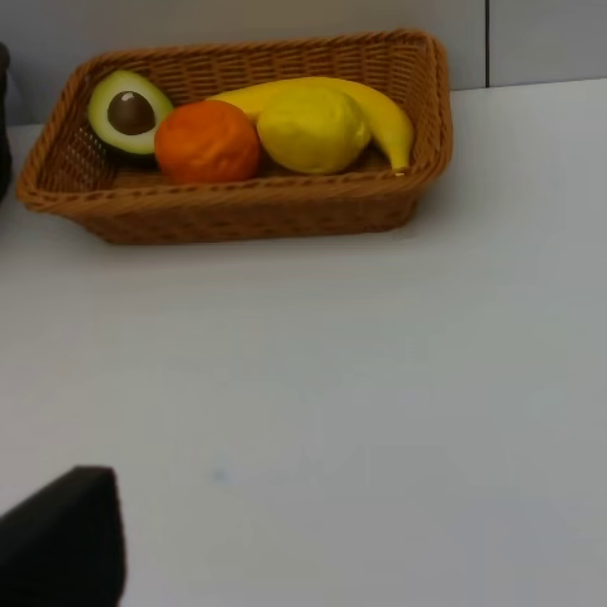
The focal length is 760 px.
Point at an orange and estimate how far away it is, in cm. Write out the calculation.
Location: (206, 142)
Edges: (154, 141), (259, 141)
Apparent size = 259 - 154 = 105 px
Physical size: about 7.4 cm
Distance = focal length * physical size / apparent size = 760 * 7.4 / 105 = 53.6 cm
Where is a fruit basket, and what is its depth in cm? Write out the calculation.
Location: (71, 177)
Edges: (29, 157), (451, 126)
Apparent size = sqrt((451 - 29)^2 + (157 - 126)^2) = 423 px
Physical size: about 29.6 cm
Distance = focal length * physical size / apparent size = 760 * 29.6 / 423 = 53.2 cm
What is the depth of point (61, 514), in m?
0.100
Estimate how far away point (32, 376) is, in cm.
49.3
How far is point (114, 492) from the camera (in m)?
0.118
